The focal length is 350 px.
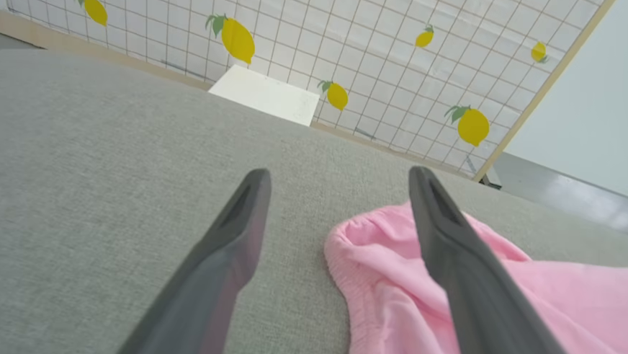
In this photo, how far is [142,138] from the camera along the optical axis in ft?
0.88

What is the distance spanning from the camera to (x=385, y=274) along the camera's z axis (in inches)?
7.68

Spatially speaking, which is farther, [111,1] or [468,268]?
[111,1]

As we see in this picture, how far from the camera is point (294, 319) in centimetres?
19.5

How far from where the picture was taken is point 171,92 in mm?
335

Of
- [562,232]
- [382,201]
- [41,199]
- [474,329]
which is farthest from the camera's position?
[562,232]

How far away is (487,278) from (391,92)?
776 millimetres

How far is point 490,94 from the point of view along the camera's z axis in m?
0.76

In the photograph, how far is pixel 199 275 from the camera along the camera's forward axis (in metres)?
0.08

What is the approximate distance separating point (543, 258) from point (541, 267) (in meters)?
0.09

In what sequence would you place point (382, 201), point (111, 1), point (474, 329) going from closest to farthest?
1. point (474, 329)
2. point (382, 201)
3. point (111, 1)

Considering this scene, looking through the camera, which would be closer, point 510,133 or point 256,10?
point 256,10

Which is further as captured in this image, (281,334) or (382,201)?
(382,201)

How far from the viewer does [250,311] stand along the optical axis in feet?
0.63

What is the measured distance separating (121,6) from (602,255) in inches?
37.93

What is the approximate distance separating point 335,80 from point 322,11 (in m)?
0.16

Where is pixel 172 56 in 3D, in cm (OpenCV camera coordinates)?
(-34.2, -29.1, 83.9)

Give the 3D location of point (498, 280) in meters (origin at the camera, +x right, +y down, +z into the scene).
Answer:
(0.036, 0.020, 0.070)

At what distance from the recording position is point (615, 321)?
0.677 ft

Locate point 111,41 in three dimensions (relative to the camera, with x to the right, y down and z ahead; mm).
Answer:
(-494, -330, 841)

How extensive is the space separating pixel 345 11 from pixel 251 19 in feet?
0.67

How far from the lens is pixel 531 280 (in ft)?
0.69

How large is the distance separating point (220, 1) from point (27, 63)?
0.50 metres
